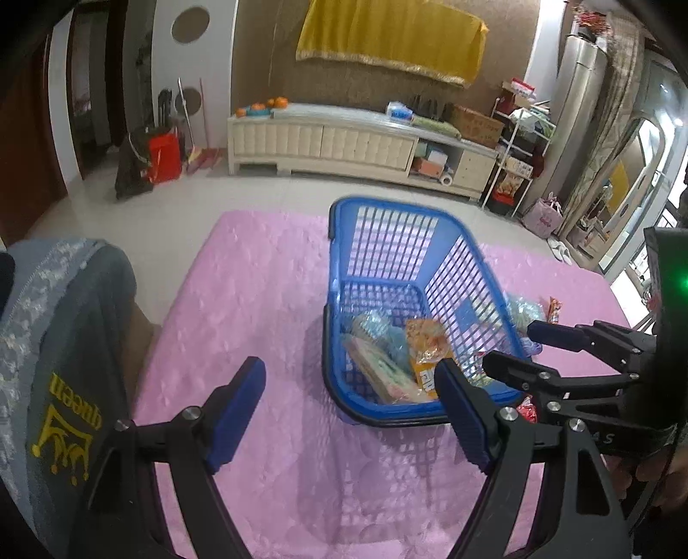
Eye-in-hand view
I want to know how far the cream cabinet near (x=323, y=142) is from the camera. Answer in a sentence.
The depth is 134.4 cm.

I want to know how far the surface at (x=460, y=386) is from the camera. Answer in a sentence.
The depth is 8.6 cm.

I want to know how far the surface at (x=366, y=465) is from the camera. Answer in a sentence.
The depth is 22.3 cm.

I want to know how far the surface at (x=444, y=320) is from the camera. Answer in a sentence.
The depth is 32.5 cm.

I want to know how far the surface at (x=167, y=374) is from the camera. Answer in a sentence.
The depth is 24.5 cm.

